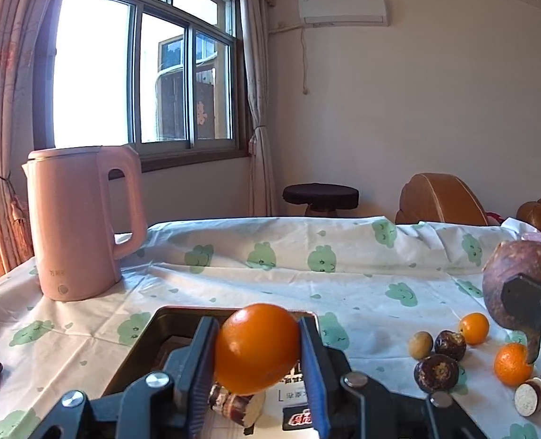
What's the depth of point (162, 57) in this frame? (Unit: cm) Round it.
around 153 centimeters
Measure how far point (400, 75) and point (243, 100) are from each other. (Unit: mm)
around 1385 millimeters
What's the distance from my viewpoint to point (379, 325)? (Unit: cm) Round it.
around 29 centimeters
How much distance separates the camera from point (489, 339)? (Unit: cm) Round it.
around 24 centimeters
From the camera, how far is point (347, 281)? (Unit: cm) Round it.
around 39 centimeters
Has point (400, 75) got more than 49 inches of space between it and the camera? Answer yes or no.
yes
